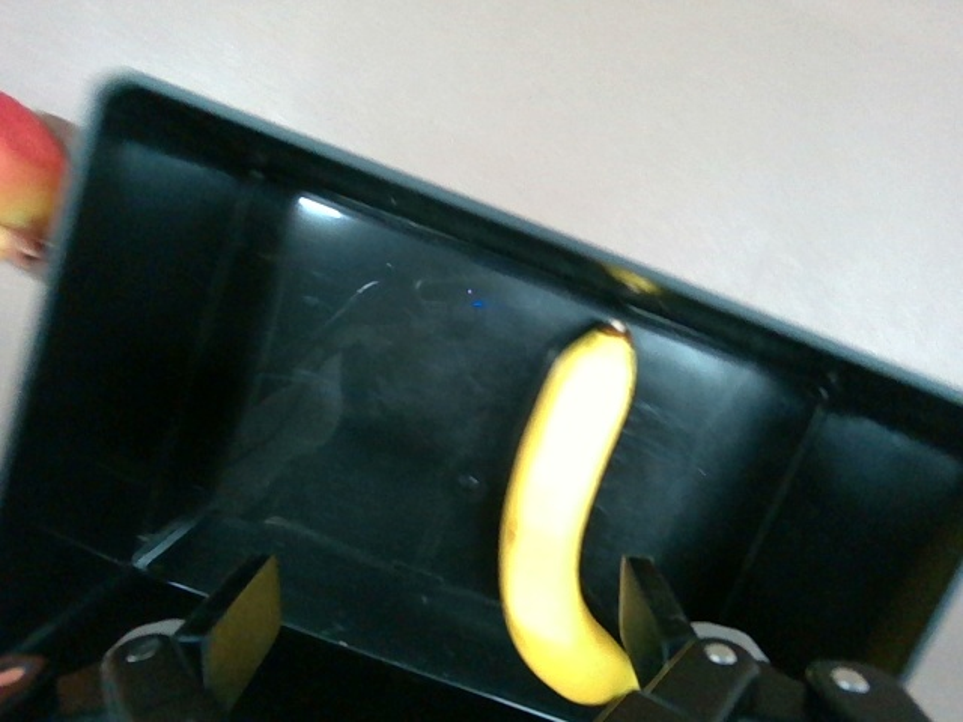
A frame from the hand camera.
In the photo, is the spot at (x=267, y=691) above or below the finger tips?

Below

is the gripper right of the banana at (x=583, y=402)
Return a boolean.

False

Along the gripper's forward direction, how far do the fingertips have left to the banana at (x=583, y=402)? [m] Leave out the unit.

0.088

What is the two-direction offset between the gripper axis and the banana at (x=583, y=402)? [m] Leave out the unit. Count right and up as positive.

0.051, 0.040

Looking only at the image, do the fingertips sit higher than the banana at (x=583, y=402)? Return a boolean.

False

